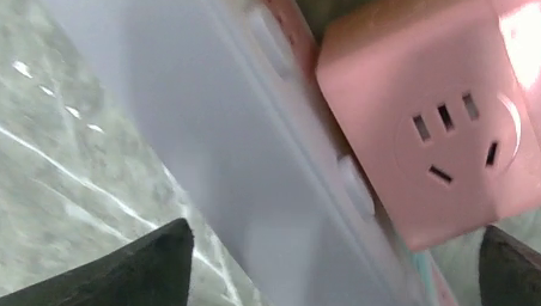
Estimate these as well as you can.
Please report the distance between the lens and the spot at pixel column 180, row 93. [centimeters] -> 10.8
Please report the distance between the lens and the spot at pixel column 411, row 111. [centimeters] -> 12.1
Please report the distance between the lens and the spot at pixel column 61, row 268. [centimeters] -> 22.2
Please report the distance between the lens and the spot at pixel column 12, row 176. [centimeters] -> 20.6
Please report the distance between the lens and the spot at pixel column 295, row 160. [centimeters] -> 11.2
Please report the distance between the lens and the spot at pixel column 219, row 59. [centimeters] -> 10.4
